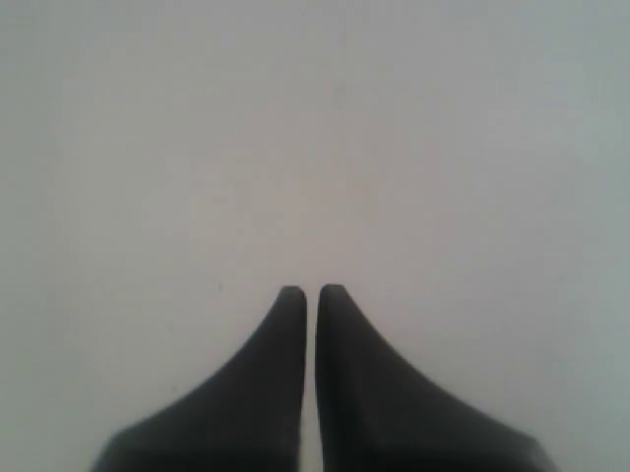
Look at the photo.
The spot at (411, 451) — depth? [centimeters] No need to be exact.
5 centimeters.
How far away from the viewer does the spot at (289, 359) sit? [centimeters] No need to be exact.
8 centimeters.
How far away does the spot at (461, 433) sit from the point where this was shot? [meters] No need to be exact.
0.06 meters.
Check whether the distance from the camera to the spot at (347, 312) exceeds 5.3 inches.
No.
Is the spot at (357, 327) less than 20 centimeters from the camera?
Yes.
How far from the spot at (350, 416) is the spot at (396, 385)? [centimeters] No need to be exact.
1 centimeter.
